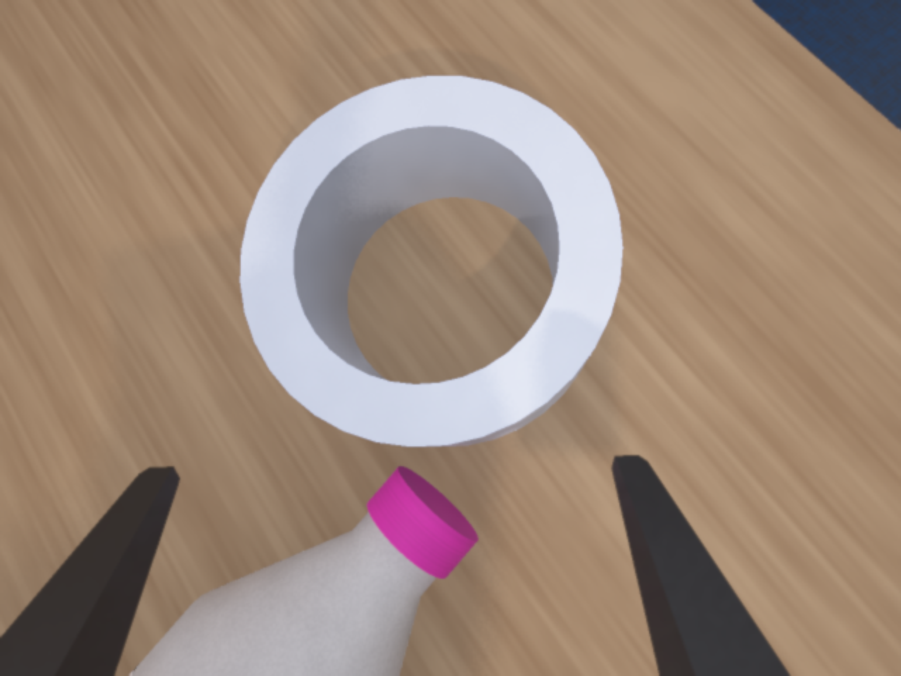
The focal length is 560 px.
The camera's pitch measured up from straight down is 14°.
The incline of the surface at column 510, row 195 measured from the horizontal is 90°.
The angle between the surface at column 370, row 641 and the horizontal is 43°.
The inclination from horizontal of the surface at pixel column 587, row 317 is 0°.
